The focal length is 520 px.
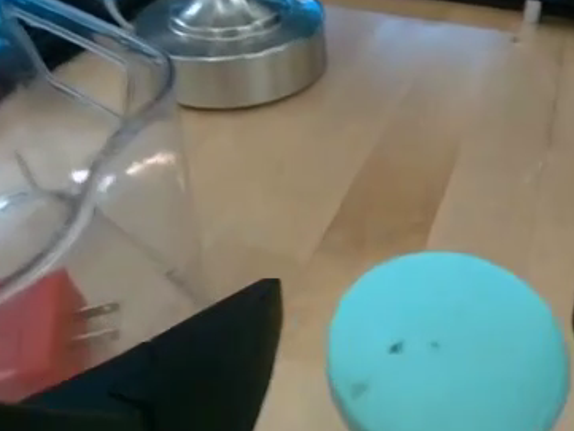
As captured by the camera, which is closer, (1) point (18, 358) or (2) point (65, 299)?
(1) point (18, 358)

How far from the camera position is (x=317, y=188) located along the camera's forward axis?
272 mm

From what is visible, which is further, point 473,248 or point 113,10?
point 113,10

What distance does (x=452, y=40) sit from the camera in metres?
0.38

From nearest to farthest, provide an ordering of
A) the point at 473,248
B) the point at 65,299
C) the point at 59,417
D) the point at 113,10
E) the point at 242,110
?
1. the point at 59,417
2. the point at 65,299
3. the point at 473,248
4. the point at 242,110
5. the point at 113,10

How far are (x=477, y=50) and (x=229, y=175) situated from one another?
0.21 metres

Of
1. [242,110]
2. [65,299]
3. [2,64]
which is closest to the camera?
[65,299]

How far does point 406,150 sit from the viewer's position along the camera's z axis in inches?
11.33

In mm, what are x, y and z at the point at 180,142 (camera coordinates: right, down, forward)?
(-60, -42, 313)

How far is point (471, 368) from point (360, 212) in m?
0.17

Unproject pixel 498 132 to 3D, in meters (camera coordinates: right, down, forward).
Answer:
(0.126, -0.049, 0.290)

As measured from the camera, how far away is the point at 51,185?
0.972ft

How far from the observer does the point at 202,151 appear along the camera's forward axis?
305 mm

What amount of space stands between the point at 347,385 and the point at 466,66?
12.61 inches

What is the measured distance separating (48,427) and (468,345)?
0.215ft

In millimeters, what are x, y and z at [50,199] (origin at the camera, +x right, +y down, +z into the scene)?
(-119, -8, 287)

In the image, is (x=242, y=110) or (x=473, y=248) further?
(x=242, y=110)

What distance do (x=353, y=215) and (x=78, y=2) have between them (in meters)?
0.29

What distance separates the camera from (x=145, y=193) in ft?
0.93

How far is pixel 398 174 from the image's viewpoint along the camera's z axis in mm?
273

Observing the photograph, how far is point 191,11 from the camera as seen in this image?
34.1cm

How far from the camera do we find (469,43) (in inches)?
14.75
